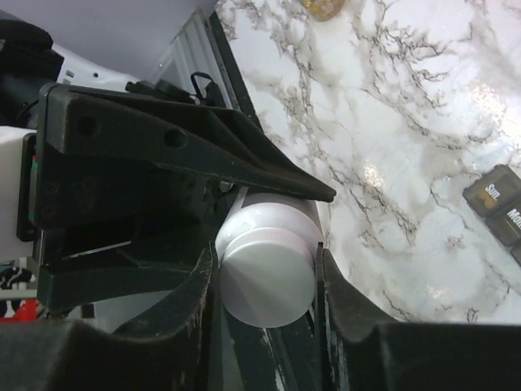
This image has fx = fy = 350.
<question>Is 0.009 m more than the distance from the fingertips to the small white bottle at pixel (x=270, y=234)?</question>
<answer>No</answer>
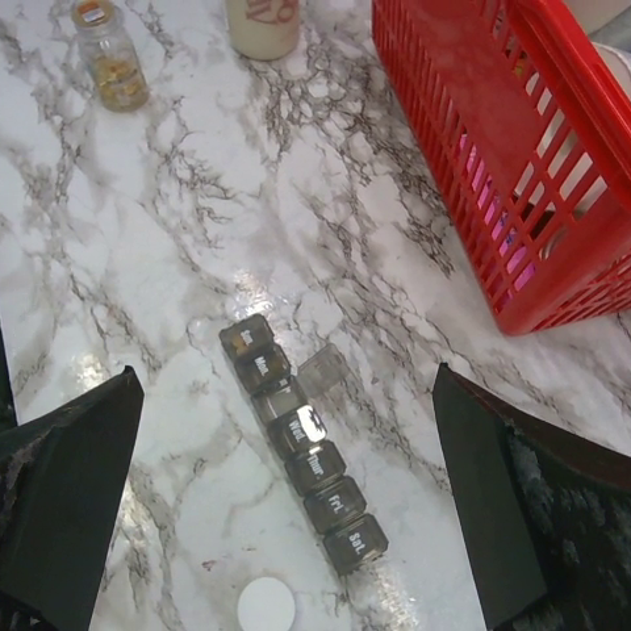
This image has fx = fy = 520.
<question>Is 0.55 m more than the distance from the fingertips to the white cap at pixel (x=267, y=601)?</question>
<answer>Yes</answer>
